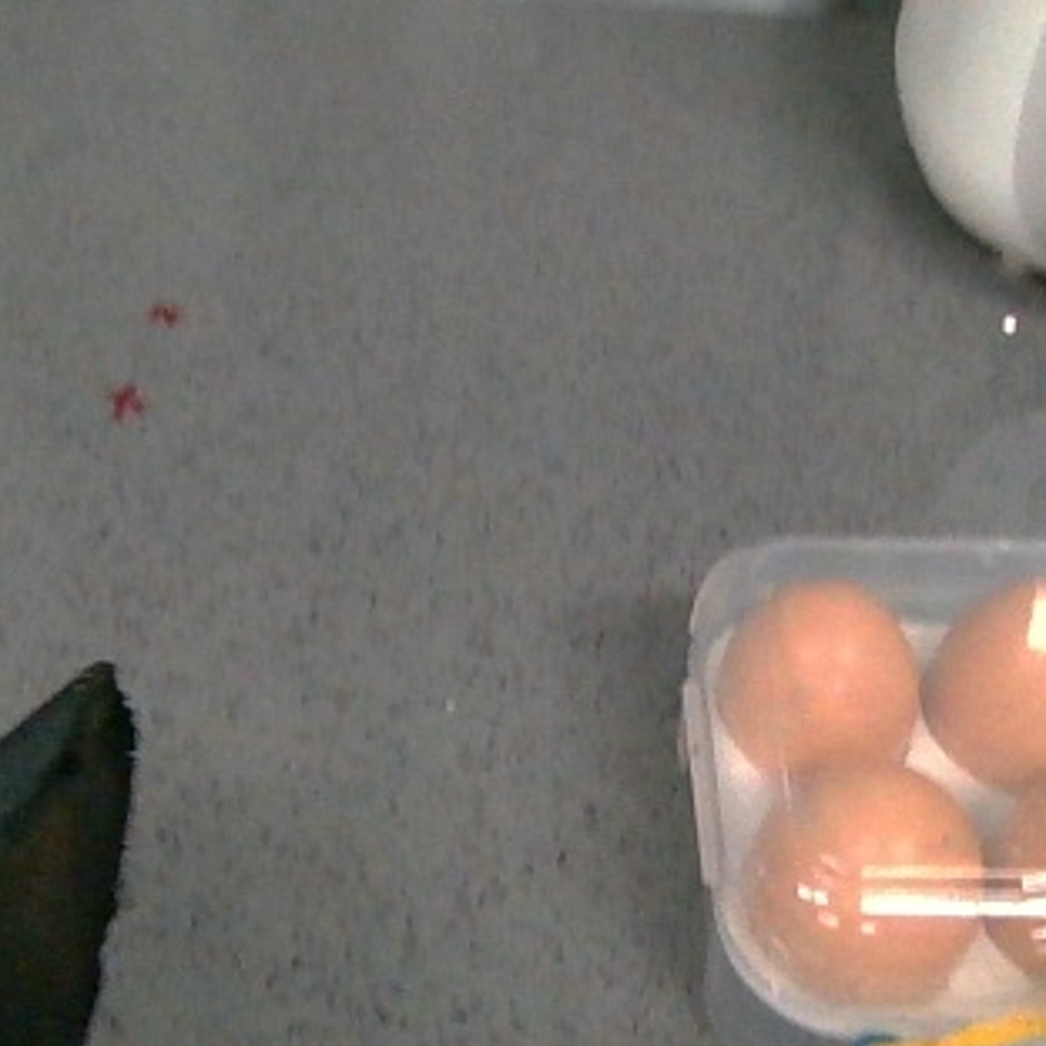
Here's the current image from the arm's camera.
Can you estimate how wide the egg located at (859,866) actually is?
The span of the egg located at (859,866) from edge to edge is 40 millimeters.

